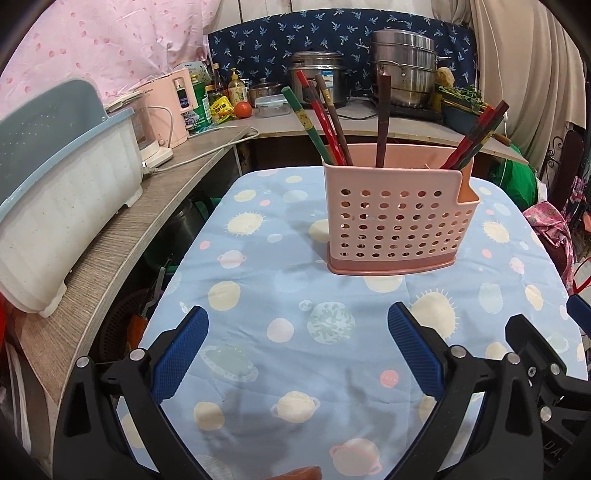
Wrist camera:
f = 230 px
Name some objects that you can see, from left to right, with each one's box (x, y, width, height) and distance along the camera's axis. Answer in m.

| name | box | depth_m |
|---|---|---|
| green can | [182, 77, 30, 56] | 0.691 |
| yellow snack packet | [210, 96, 23, 28] | 0.854 |
| sauce bottle | [212, 63, 12, 26] | 0.881 |
| sauce bottle | [228, 68, 19, 38] | 0.858 |
| red tomato | [234, 101, 18, 18] | 0.812 |
| clear plastic container | [255, 95, 36, 23] | 0.752 |
| chopstick | [281, 86, 53, 79] | 0.136 |
| silver rice cooker | [288, 51, 60, 57] | 0.704 |
| chopstick | [296, 70, 50, 95] | 0.196 |
| chopstick | [315, 73, 38, 93] | 0.192 |
| pink perforated plastic basket | [324, 144, 156, 131] | 0.208 |
| chopstick | [375, 73, 16, 95] | 0.110 |
| chopstick | [440, 107, 55, 62] | 0.140 |

